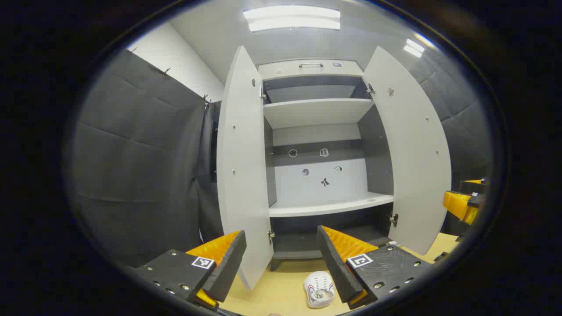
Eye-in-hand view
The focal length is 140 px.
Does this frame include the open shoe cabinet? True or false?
True.
